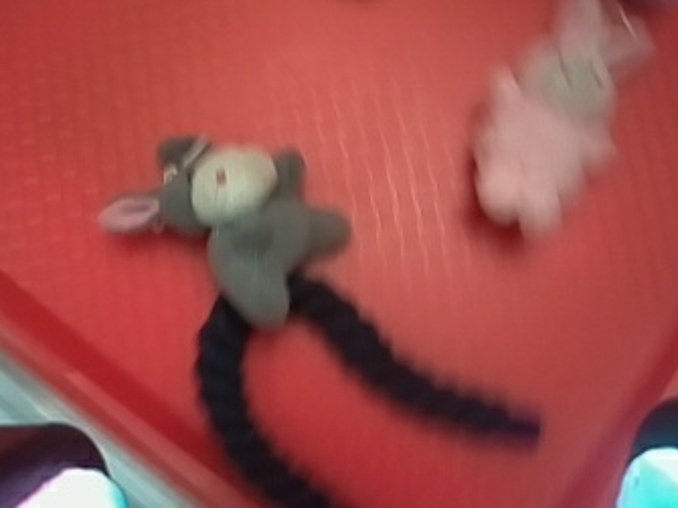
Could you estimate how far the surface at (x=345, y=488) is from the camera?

Looks like 10.6in.

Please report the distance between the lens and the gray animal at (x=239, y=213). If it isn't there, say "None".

9.6in, roughly.

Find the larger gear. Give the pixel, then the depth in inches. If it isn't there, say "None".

None

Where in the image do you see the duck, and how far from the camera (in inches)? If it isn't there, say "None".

None

